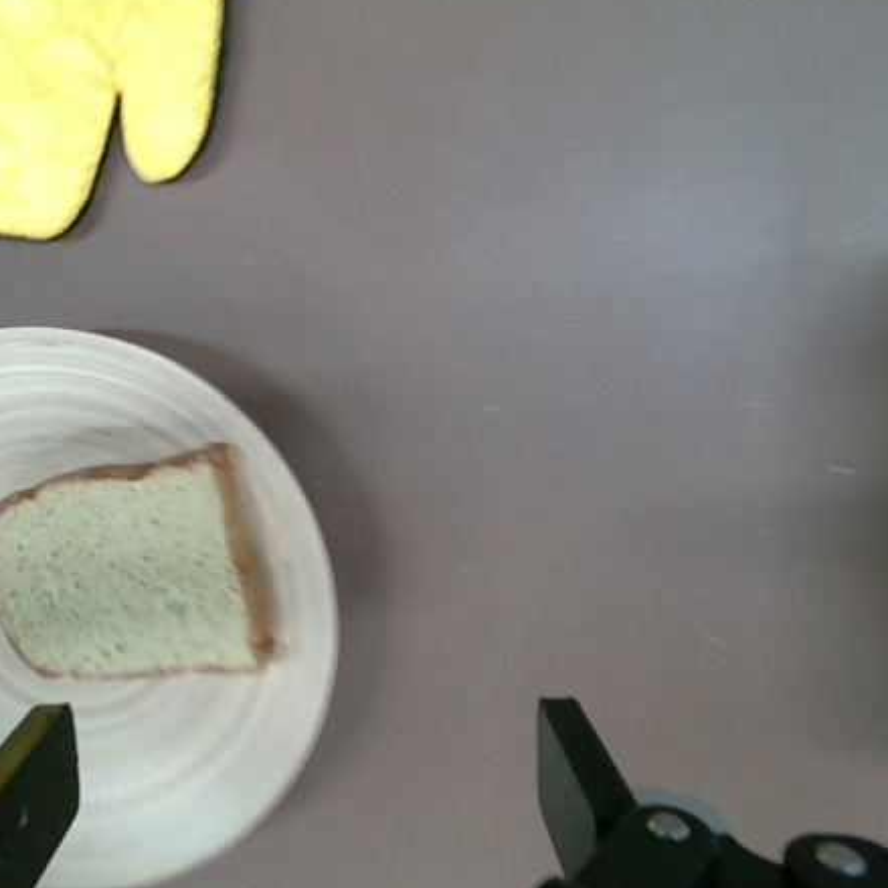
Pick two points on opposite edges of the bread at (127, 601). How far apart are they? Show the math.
True size ≈ 10.9 cm
Opposite edges: (102, 468), (142, 675)
Apparent size = sqrt((142 - 102)^2 + (675 - 468)^2) = 211 px
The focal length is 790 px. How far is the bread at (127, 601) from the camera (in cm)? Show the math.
Distance = focal length * true size / apparent size = 790 * 10.9 / 211 = 40.8 cm
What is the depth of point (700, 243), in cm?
38.5
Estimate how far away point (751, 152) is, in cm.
37.8
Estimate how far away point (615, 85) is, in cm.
37.9
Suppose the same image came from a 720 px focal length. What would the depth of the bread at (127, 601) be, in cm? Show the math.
Distance = focal length * true size / apparent size = 720 * 10.9 / 211 = 37.2 cm
